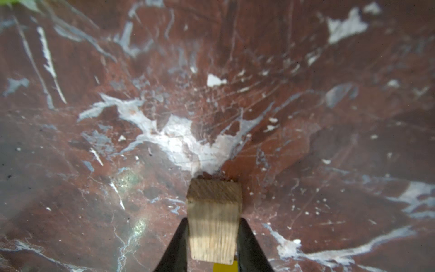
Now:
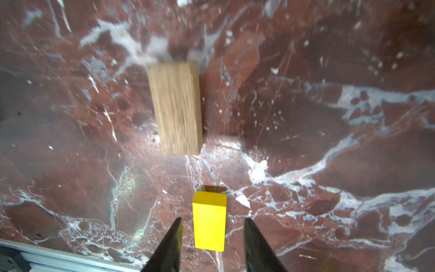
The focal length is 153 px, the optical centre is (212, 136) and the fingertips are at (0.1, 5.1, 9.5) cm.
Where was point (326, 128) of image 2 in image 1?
[379, 218]
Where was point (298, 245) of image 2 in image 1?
out of view
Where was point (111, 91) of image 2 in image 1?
[118, 165]
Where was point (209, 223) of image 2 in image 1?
out of view
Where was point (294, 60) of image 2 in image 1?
[354, 152]
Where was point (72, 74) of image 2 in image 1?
[70, 146]
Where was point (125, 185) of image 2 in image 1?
[134, 246]
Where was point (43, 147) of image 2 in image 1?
[39, 208]
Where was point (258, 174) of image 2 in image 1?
[288, 250]
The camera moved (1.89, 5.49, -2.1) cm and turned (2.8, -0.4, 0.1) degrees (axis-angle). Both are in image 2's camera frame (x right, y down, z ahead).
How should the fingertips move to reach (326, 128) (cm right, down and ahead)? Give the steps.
Same point in image 1: (379, 218)
Lens distortion: small
With the camera's turn undone = (379, 218) rotated by (-2.8, 0.4, -0.1) degrees = (386, 228)
Disparity in y = 228 - 128 = 100 px
Pixels from centre = 228 - 136 = 92 px
Depth = (focal length * move down - pixels from centre * move ahead) / disparity = (153 * 5.49 - 92 * (-2.1)) / 100 = (839.97 - (-193.2)) / 100 = 1033.17 / 100 = 10.3 cm
Right of the camera = (x - centre x) * depth / focal length = (326 - 212) * 10.3 / 153 = 7.7 cm
Down from the camera = (y - centre y) * depth / focal length = (128 - 136) * 10.3 / 153 = -0.5 cm
From the fingertips = (right, down, depth) - fingertips = (7.7, -0.5, 10.3) - (0.1, 5.1, 9.5) = (7.6, -5.6, 0.8) cm
Would the fingertips close on that exact spot? no
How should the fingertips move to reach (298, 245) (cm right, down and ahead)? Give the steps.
Same point in image 1: out of view, so can't triangulate
Depth by eye ≈ 16.1 cm
Right of the camera ≈ 9.1 cm
Down from the camera ≈ 10.7 cm
From the fingertips = (right, down, depth) - fingertips = (9.1, 10.7, 16.1) - (0.1, 5.1, 9.5) = (9.0, 5.6, 6.6) cm
Would the fingertips close on that exact spot? no
